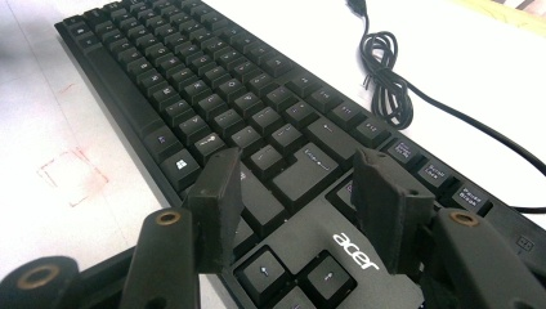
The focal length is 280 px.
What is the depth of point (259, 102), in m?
0.18
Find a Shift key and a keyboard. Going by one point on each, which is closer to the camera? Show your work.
Shift key: pixel (304, 179), depth ~ 14.2 cm
Keyboard: pixel (204, 93), depth ~ 18.6 cm
Compare the depths: 14.2 < 18.6
Closer to the camera: Shift key
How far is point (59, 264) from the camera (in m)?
0.06
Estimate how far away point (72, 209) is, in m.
0.16
